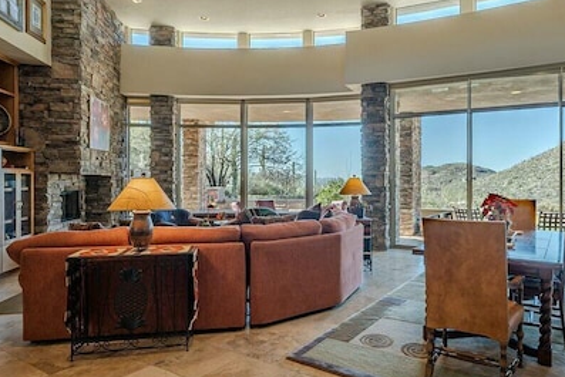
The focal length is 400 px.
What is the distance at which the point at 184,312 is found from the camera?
344cm

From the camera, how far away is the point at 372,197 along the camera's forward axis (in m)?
7.17

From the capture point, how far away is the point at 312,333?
11.3ft

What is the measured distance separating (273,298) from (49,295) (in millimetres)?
1807

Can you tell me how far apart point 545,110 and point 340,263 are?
431 centimetres

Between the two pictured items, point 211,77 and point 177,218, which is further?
point 211,77

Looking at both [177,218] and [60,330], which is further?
[177,218]

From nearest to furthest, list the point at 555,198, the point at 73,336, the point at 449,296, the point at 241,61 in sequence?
the point at 449,296 < the point at 73,336 < the point at 555,198 < the point at 241,61

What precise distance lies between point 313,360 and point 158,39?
24.7 ft

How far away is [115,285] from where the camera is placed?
11.1 ft

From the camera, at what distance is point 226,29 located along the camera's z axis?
834 cm

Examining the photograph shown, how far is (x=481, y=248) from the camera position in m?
2.27

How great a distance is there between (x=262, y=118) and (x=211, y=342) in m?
5.81

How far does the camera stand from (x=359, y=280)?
463 centimetres

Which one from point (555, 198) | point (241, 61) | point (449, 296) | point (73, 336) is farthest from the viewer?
point (241, 61)

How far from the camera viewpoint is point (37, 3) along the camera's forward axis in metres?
6.29

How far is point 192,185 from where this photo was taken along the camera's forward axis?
886 cm

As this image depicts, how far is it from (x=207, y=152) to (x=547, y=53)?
660 cm

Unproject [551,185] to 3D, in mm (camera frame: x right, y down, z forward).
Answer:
(4166, -41, 5604)

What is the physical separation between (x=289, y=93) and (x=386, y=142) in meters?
2.14

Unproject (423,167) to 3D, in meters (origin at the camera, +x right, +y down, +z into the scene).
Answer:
(2.61, -0.39, 6.97)

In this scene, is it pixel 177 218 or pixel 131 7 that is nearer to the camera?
pixel 177 218

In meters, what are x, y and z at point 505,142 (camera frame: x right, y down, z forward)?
(3.68, -0.75, 6.03)
